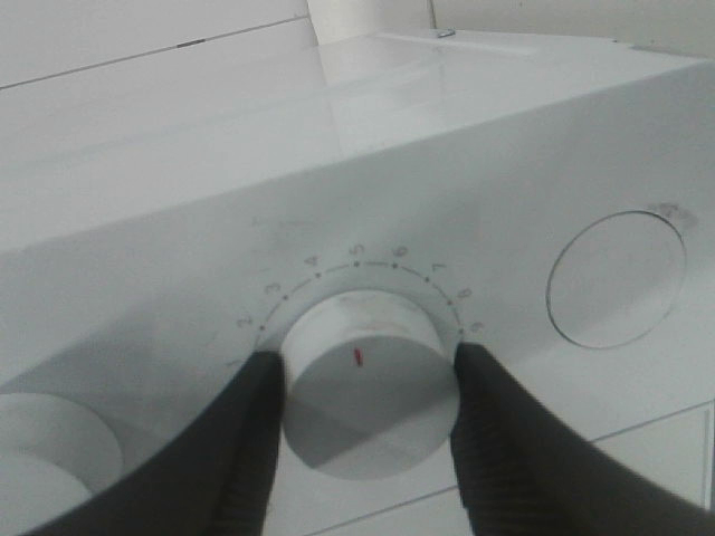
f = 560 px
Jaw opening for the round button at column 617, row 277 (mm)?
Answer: roughly 34 millimeters
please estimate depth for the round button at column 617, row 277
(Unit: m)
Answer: roughly 0.125 meters
